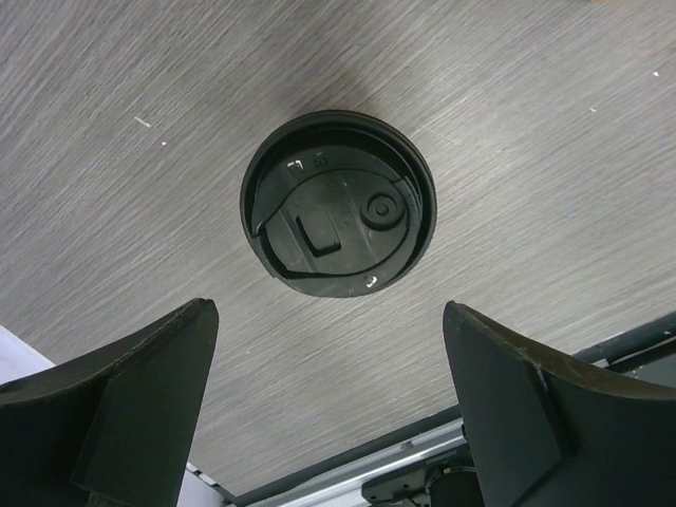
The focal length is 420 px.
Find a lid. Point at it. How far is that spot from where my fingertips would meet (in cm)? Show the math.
Where the fingertips would meet: pixel (329, 306), depth ~ 14.9 cm
Lid: pixel (339, 201), depth ~ 17.1 cm
Forward = object depth - fingertip depth = 17.1 - 14.9 = 2.2 cm
Right of the fingertips ~ 0.4 cm
Down from the fingertips ~ -4.1 cm
Distance = sqrt(forward**2 + right**2 + down**2) = sqrt(2.2**2 + 0.4**2 + (-4.1)**2) = 4.7 cm
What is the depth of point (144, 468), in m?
0.092
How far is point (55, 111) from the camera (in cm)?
26.4
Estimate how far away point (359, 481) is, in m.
0.436
